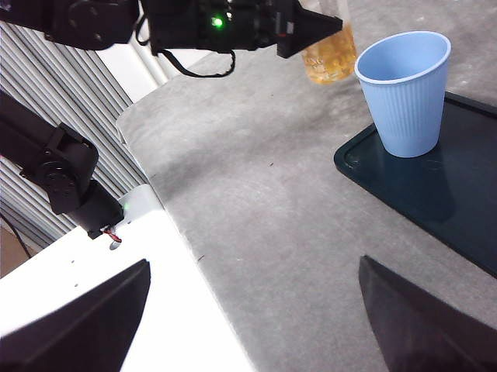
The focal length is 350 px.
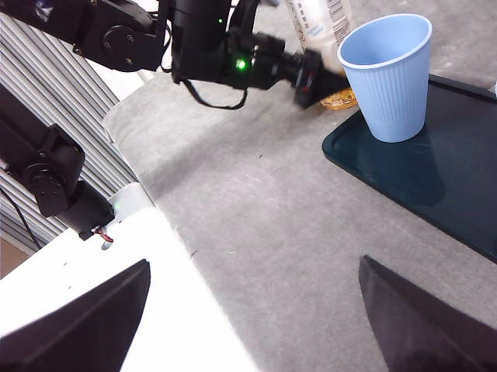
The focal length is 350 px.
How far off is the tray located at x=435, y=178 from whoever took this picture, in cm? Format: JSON {"result_cm": 32.5}
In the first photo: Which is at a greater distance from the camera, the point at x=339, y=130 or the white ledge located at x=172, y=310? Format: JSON {"result": "point at x=339, y=130"}
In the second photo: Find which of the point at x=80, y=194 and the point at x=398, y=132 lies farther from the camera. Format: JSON {"result": "point at x=80, y=194"}
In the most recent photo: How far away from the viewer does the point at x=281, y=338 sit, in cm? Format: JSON {"result_cm": 29.3}
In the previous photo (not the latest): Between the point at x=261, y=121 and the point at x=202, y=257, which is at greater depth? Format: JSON {"result": "point at x=261, y=121"}
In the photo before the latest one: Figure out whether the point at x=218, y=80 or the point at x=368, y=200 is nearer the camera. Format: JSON {"result": "point at x=368, y=200"}
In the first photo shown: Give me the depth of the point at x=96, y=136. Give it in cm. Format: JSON {"result_cm": 113.5}
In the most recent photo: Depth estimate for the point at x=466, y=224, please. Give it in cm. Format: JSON {"result_cm": 28.5}
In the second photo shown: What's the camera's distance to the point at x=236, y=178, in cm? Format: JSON {"result_cm": 45.1}
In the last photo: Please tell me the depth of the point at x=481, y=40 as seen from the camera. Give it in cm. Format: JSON {"result_cm": 42.5}
